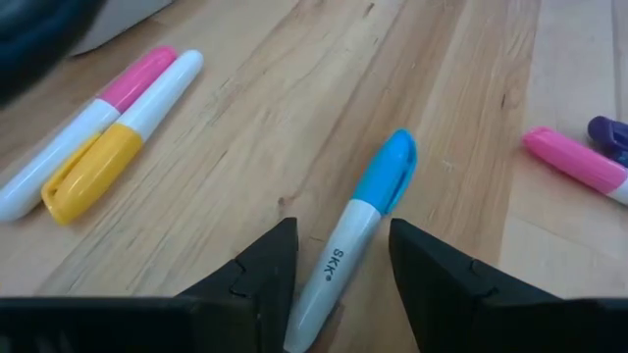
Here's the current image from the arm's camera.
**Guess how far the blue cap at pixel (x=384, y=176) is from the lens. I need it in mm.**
116 mm

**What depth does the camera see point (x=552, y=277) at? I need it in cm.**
11.4 cm

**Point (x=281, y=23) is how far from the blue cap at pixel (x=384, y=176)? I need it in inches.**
4.3 in

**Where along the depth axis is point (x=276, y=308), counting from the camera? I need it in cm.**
7.4 cm

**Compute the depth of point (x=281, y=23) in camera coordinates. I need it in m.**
0.172 m

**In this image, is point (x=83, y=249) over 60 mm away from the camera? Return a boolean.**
true

